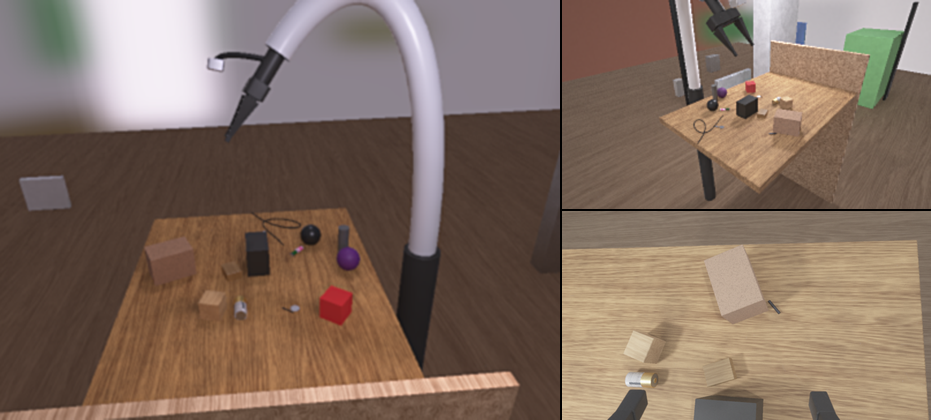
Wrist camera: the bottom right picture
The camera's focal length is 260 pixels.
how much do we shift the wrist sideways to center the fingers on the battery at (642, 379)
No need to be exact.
17 cm left to line up with the battery at (642, 379).
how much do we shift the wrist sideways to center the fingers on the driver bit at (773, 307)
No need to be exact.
6 cm right to line up with the driver bit at (773, 307).
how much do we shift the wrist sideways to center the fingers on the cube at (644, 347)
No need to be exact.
17 cm left to line up with the cube at (644, 347).
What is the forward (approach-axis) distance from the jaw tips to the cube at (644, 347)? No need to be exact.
About 28 cm, forward only.
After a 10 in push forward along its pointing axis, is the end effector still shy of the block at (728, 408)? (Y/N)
N
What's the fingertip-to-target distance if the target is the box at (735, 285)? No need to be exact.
It's 29 cm.
